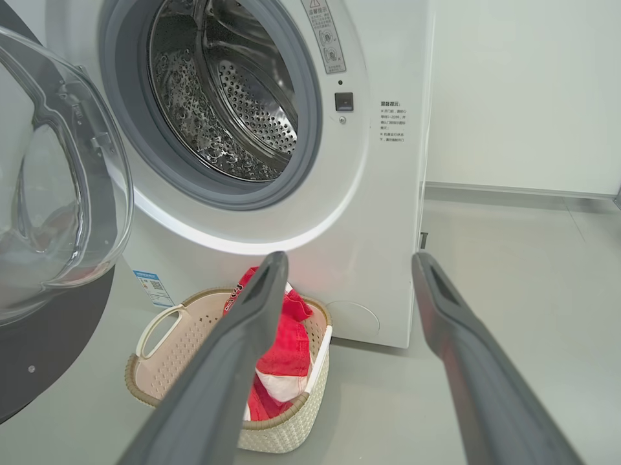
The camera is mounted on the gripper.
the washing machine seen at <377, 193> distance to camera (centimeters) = 38.3
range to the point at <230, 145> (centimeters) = 73.1
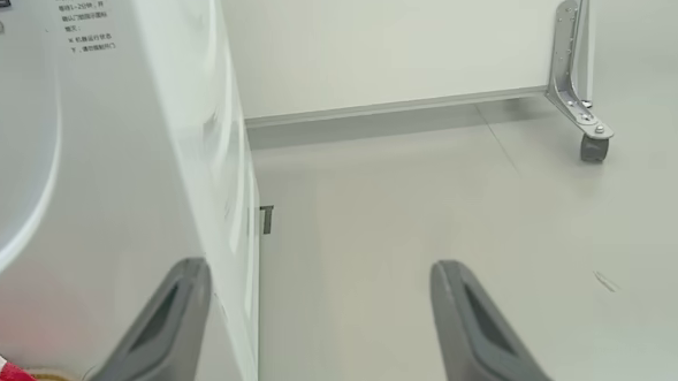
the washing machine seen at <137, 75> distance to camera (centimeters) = 34.4
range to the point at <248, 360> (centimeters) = 54.5
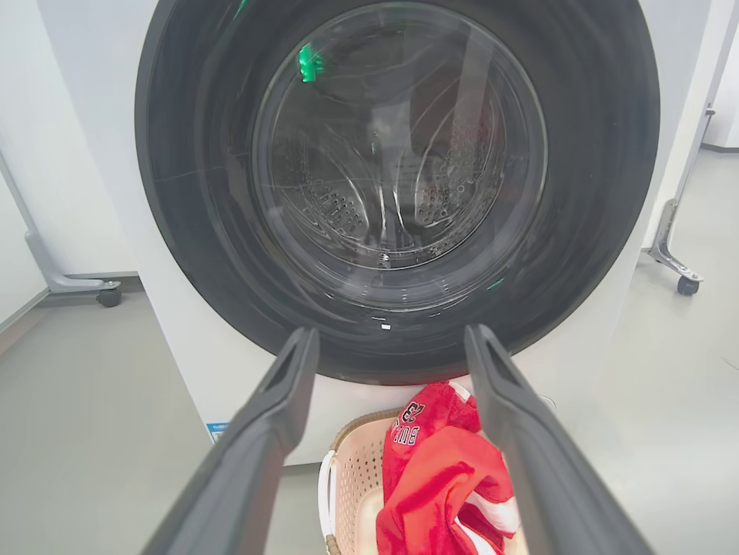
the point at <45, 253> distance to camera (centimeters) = 84.2
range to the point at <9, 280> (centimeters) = 78.3
